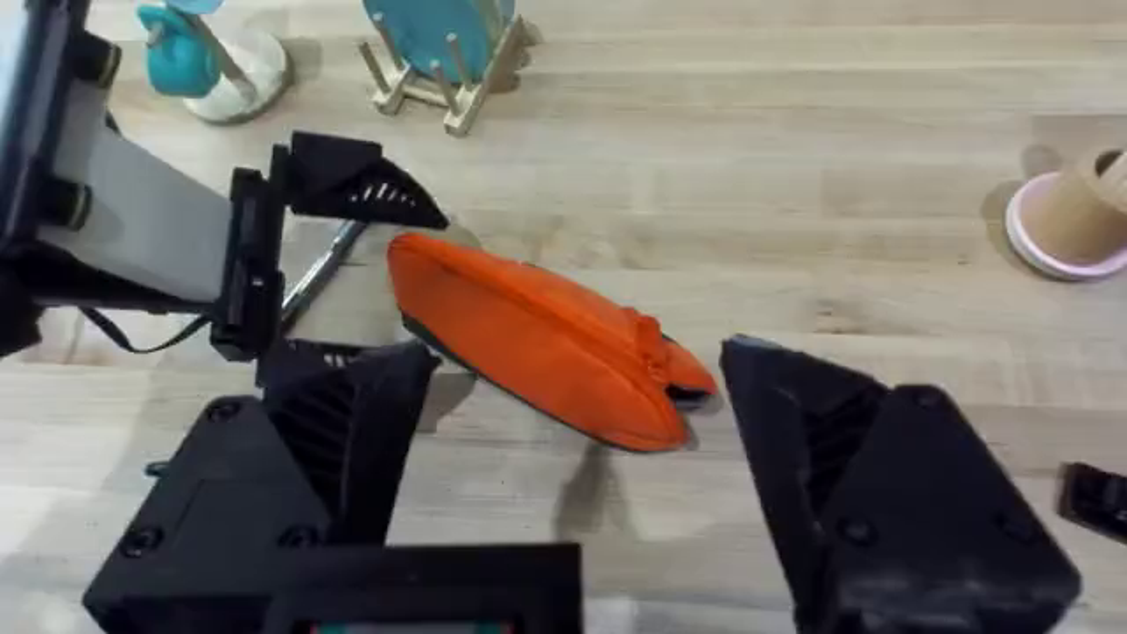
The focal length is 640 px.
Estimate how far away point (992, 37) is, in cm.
51.9
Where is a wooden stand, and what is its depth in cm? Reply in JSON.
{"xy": [462, 113], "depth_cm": 52.7}
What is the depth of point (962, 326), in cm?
44.1
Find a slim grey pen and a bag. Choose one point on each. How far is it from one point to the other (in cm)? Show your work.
Slim grey pen: pixel (326, 265), depth ≈ 50.0 cm
Bag: pixel (548, 335), depth ≈ 38.2 cm
Difference in the image plane ≈ 18.3 cm
Depth difference = 50.0 - 38.2 = 11.8 cm
Straight-line distance = sqrt(difference in the image plane^2 + depth difference^2) = sqrt(18.3^2 + 11.8^2) = 21.8 cm
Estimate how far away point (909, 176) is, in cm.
48.4
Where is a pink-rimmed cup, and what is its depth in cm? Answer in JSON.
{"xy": [1075, 219], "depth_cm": 40.4}
